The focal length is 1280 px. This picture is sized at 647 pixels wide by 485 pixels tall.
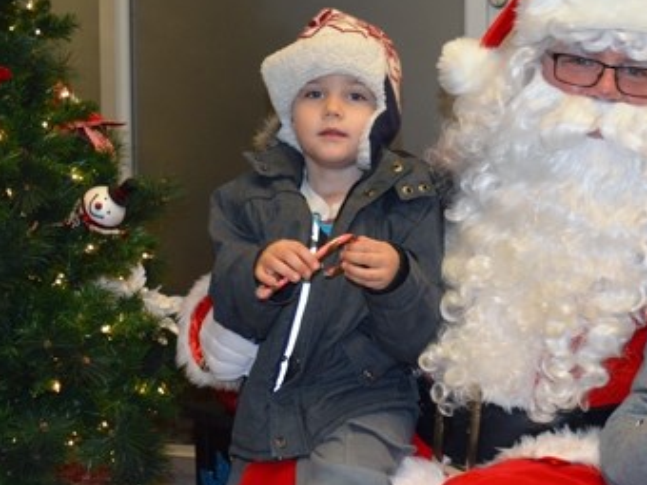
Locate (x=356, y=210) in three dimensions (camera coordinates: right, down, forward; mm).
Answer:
(58, -54, 2182)

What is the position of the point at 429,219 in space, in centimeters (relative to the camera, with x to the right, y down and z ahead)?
(19, -4, 225)

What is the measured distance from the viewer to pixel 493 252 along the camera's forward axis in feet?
7.23

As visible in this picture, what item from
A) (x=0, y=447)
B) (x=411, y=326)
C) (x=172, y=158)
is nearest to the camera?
(x=411, y=326)

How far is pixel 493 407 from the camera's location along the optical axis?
2.07 meters

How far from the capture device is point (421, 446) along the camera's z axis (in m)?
2.23

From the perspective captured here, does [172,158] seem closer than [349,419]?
No

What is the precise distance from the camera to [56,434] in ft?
8.17

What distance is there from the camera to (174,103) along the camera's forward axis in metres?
4.32

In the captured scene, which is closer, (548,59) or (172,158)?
(548,59)

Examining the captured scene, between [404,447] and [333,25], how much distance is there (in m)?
0.75

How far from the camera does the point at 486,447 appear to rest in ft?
6.83

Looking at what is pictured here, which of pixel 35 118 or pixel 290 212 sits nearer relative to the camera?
pixel 290 212

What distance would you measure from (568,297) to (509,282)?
0.37ft

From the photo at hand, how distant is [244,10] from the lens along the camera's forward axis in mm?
4124

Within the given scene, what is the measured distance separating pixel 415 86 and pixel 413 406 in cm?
178

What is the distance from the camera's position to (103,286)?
2.73 metres

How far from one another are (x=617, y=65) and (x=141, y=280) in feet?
3.78

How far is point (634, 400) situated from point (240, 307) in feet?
2.19

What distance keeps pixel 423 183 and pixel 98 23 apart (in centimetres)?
247

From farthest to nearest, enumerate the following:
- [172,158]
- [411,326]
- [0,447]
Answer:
1. [172,158]
2. [0,447]
3. [411,326]

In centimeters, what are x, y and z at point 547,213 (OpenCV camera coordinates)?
(38, -5, 218)

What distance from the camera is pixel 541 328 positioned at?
6.80 feet
